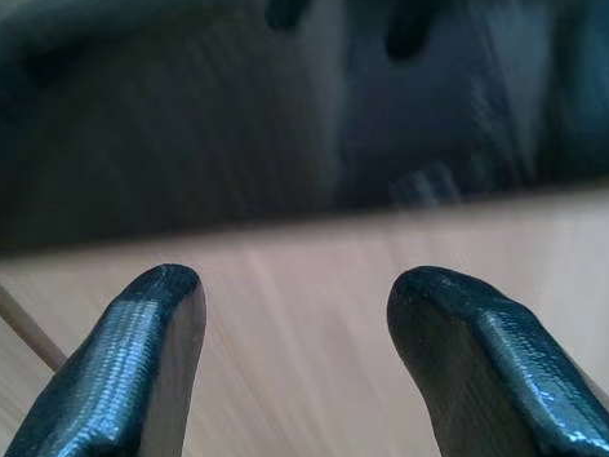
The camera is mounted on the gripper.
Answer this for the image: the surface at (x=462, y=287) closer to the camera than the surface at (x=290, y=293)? yes
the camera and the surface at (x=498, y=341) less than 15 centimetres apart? yes
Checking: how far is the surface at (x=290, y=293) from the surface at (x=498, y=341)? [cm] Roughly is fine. ~17 centimetres
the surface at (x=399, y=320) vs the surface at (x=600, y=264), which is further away the surface at (x=600, y=264)
